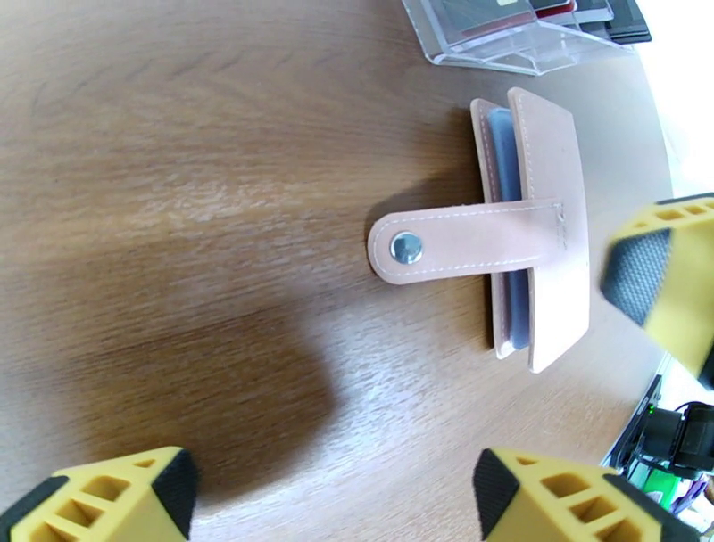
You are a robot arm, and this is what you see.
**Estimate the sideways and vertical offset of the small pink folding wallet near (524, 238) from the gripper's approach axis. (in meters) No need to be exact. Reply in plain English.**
To center the small pink folding wallet near (524, 238) on the tool axis, the gripper moves 0.06 meters to the right and 0.05 meters up.

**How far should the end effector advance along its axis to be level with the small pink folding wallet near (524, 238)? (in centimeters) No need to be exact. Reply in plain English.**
The small pink folding wallet near (524, 238) lies ahead of the gripper tips, along the gripper axis, by 4 centimeters.

